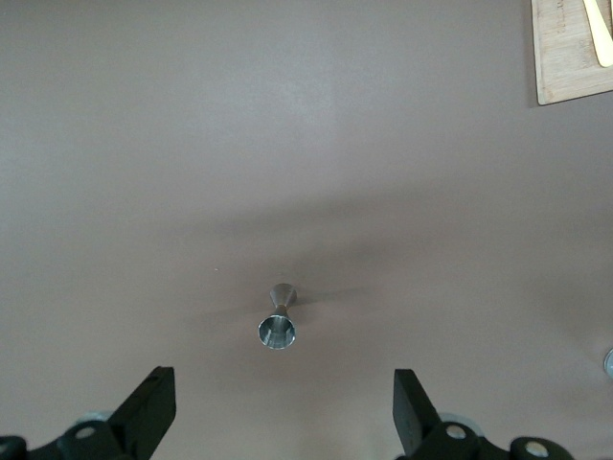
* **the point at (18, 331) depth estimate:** 23.4 in.
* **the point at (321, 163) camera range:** 20.9 in.
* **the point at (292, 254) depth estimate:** 22.3 in.
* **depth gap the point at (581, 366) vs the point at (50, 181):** 3.6 in.
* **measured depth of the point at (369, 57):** 19.5 in.
